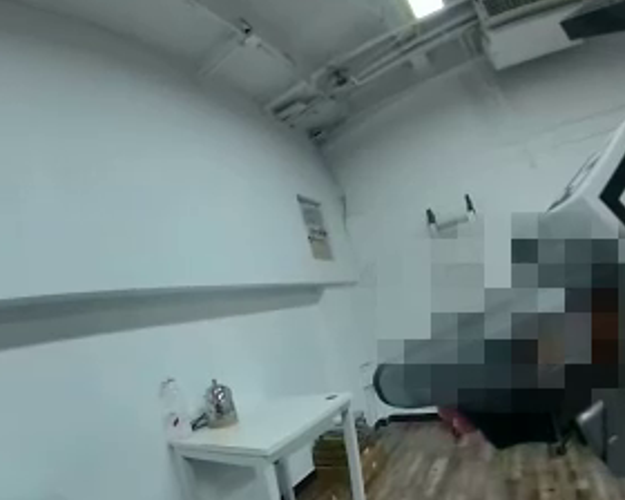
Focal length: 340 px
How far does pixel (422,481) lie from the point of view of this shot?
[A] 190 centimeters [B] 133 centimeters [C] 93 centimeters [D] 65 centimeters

[A] 190 centimeters

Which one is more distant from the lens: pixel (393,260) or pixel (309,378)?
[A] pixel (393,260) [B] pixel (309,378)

[A] pixel (393,260)

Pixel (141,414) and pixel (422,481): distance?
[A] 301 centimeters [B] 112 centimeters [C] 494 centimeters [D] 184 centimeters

[D] 184 centimeters

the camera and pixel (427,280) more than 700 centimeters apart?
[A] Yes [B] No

[B] No

